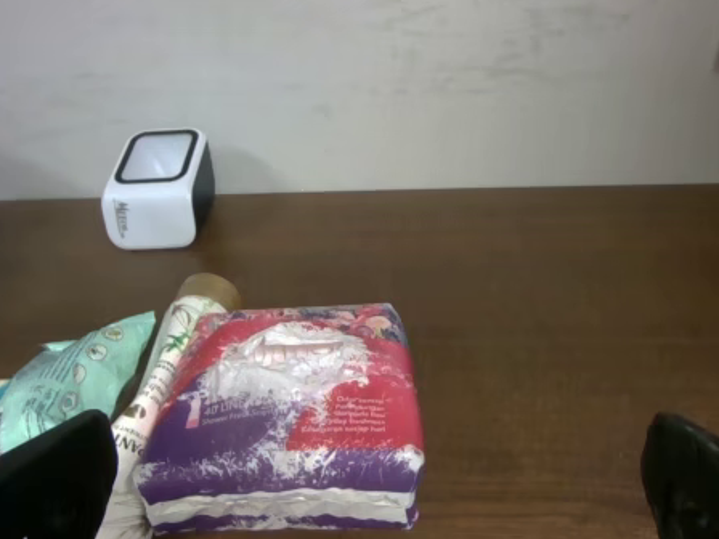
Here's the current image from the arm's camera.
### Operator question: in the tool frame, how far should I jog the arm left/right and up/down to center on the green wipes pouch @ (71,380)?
left: 17.2 cm, down: 11.9 cm

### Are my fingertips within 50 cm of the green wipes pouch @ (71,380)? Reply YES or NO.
YES

